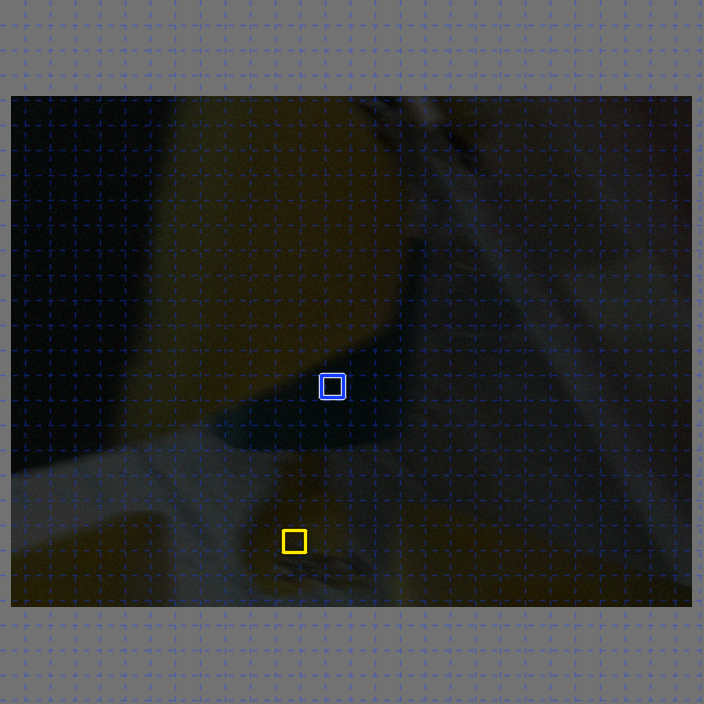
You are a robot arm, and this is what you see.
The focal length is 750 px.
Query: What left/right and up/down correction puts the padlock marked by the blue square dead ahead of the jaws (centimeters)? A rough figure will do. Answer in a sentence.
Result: You point straight at the padlock marked by the blue square after moving 1 cm right and 2 cm up.
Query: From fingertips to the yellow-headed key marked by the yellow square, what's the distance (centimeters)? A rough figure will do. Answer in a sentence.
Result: The distance separating the yellow-headed key marked by the yellow square from the fingertips is 2 cm.
